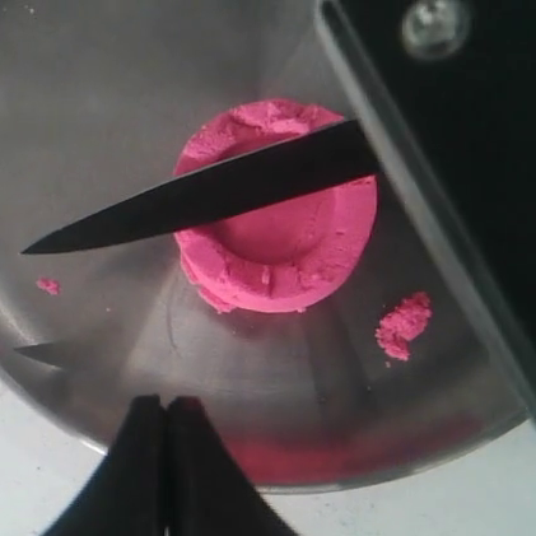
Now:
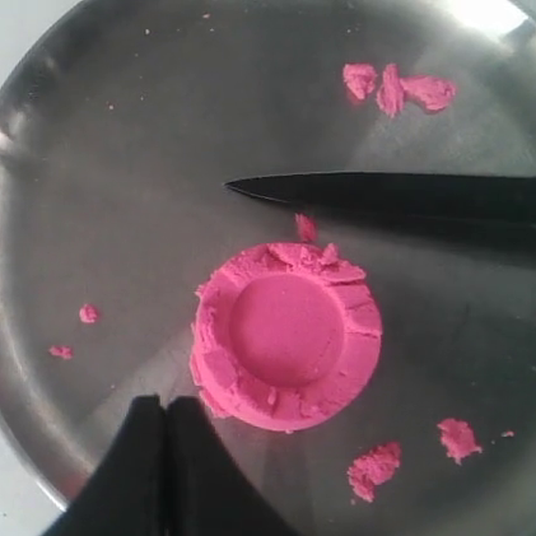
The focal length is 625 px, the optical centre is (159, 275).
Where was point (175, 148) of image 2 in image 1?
[108, 40]
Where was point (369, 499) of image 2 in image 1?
[405, 357]
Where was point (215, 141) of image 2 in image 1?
[150, 20]
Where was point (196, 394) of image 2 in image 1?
[197, 297]
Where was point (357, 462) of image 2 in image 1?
[383, 322]
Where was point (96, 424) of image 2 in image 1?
[102, 355]
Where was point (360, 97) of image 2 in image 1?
out of view
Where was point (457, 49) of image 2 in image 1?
out of view
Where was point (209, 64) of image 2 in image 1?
out of view
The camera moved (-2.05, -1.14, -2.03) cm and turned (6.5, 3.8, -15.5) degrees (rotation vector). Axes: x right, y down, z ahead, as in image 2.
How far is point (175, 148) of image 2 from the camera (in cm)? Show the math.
Match in image 1: (108, 40)
Lens distortion: small
Corrected for the turn = (108, 40) rotated by (-6.5, -3.8, 15.5) degrees = (123, 106)
Disparity in x = 123 - 175 = -52 px
Pixels from centre = 123 - 159 = -36 px
Depth = (focal length * move right - pixels from centre * move ahead) / disparity = (625 * (-2.05) - (-36) * (-2.03)) / (-52) = (-1281.25 - 73.08) / (-52) = -1354.33 / (-52) = 26.0 cm
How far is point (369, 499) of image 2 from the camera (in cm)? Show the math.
Match in image 1: (405, 357)
Lens distortion: small
Corrected for the turn = (405, 357) rotated by (-6.5, -3.8, 15.5) degrees = (324, 485)
Disparity in x = 324 - 369 = -45 px
Pixels from centre = 324 - 159 = 165 px
Depth = (focal length * move right - pixels from centre * move ahead) / disparity = (625 * (-2.05) - 165 * (-2.03)) / (-45) = (-1281.25 - (-334.95)) / (-45) = -946.3 / (-45) = 21.0 cm
